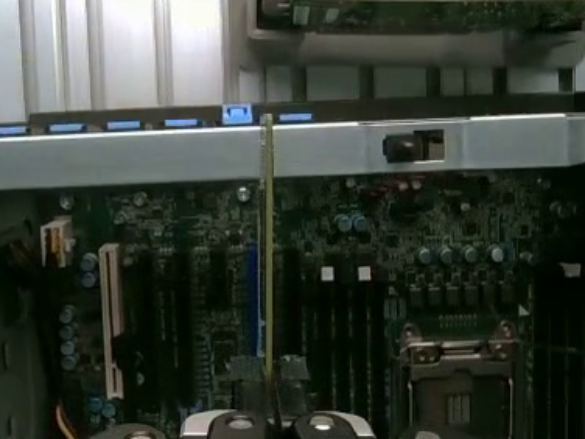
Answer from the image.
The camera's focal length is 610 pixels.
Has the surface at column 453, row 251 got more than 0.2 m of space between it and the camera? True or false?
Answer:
True
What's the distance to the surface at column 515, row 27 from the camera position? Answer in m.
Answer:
0.322 m
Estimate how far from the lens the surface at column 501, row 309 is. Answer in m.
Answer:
0.367 m
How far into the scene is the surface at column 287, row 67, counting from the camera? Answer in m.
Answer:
0.356 m
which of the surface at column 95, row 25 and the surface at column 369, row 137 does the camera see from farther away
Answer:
The surface at column 95, row 25
